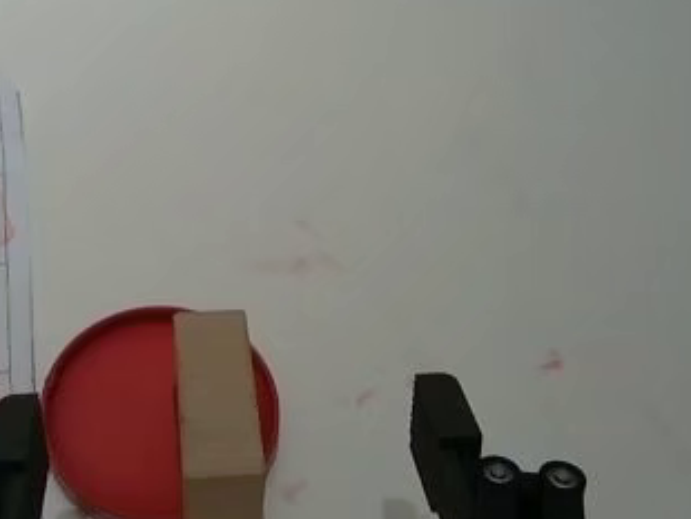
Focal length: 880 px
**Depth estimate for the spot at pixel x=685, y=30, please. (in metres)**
0.392 m

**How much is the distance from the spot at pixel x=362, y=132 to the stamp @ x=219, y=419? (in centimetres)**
15.4 cm

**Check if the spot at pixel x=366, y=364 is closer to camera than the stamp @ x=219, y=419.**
no

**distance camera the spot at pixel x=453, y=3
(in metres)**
0.379 m

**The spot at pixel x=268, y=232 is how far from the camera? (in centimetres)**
29.5 cm

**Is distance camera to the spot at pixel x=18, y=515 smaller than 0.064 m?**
no

